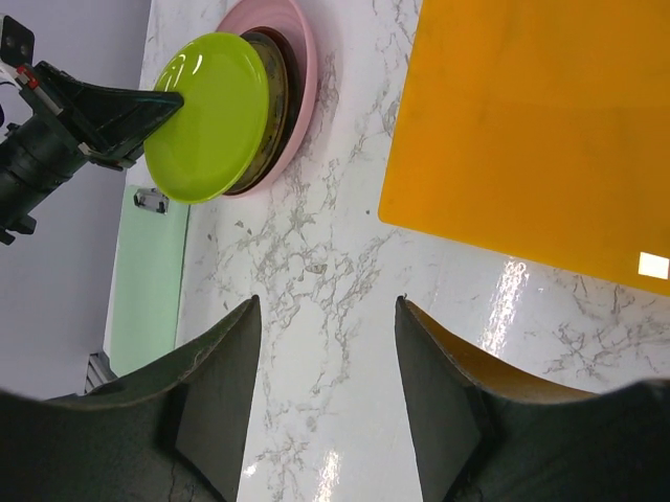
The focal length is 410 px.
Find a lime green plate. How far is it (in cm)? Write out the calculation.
Position in the image: (203, 149)
Edges: (192, 203), (224, 34)
Size in pixels = √((224 − 192)² + (203 − 34)²) = 172 px
Physical size ≈ 14.9 cm
Depth = focal length × physical size / size in pixels = 410 × 14.9 / 172 = 35.5 cm
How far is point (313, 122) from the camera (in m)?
0.36
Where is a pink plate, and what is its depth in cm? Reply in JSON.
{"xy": [280, 15], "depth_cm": 38.3}
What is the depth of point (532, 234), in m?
0.23
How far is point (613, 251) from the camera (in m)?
0.20
